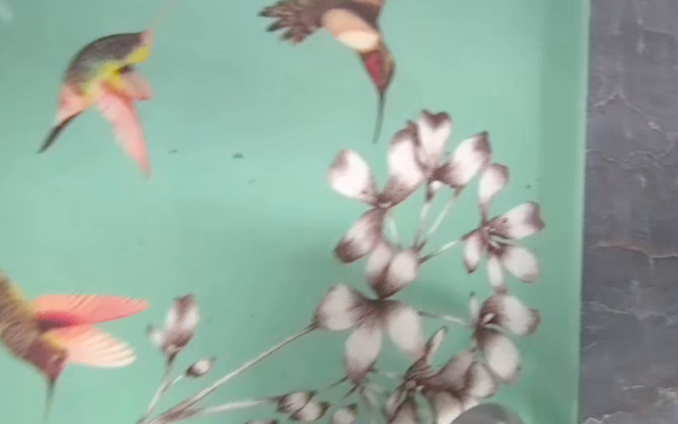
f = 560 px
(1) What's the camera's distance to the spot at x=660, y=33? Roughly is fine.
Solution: The depth is 29 cm.
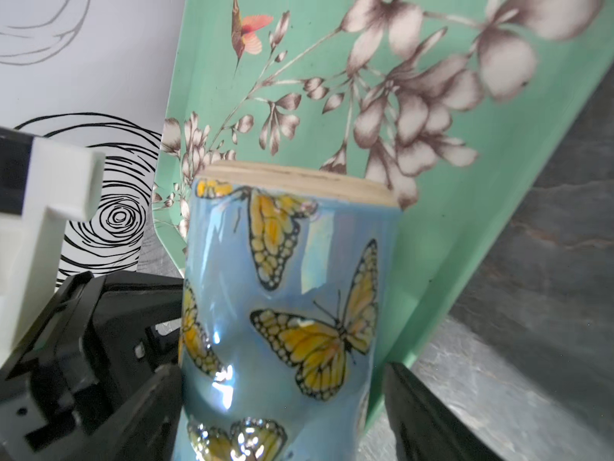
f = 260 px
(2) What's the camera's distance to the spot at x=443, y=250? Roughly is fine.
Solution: The depth is 12 cm.
